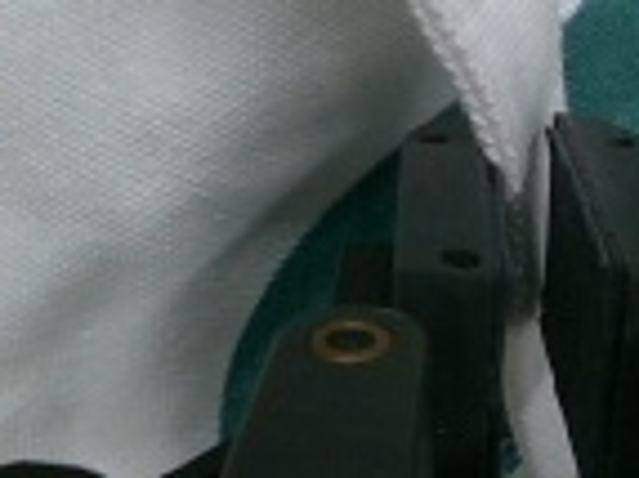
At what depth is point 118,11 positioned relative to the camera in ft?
0.39

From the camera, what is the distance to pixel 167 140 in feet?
0.40

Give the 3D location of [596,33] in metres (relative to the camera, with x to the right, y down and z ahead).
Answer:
(0.041, -0.031, 0.140)

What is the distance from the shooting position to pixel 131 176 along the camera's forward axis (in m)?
0.12

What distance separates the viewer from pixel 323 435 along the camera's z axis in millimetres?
66

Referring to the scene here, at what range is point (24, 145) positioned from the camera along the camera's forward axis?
0.399 ft

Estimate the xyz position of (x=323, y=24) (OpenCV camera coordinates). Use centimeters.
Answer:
(0.1, -2.4, 10.9)

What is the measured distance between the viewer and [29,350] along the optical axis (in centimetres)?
11.5

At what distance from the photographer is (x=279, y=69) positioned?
12.0cm

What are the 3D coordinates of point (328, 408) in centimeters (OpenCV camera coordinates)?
(0.1, 1.2, 6.9)

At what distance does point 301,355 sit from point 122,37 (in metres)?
0.06

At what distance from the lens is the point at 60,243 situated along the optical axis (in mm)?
125

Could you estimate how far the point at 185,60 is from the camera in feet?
0.39
